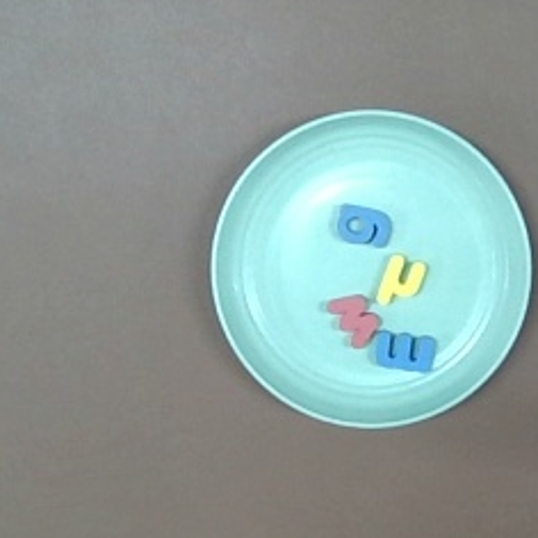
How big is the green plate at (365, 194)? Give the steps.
Physical span ≈ 19.9 cm
Edge pixels: (259, 157), (485, 382)
Apparent span = √((485 − 259)² + (382 − 157)²) = 319 px
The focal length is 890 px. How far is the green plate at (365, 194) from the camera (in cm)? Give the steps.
Depth = focal length × physical span / apparent span = 890 × 19.9 / 319 = 55.5 cm
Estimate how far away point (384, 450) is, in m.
0.60
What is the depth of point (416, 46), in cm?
54.8
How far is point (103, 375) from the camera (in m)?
0.59
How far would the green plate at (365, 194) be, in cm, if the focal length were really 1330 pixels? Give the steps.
Depth = focal length × physical span / apparent span = 1330 × 19.9 / 319 = 83.0 cm
